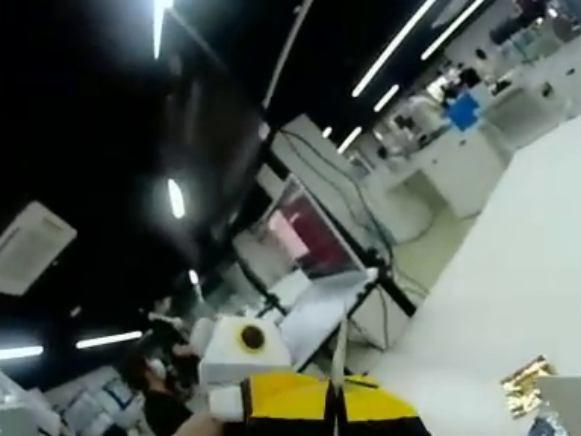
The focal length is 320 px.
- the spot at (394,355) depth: 54 cm
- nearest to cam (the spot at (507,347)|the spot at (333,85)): the spot at (507,347)
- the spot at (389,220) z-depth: 362 cm
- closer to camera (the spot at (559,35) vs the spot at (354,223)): the spot at (559,35)
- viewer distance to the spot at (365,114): 518 cm
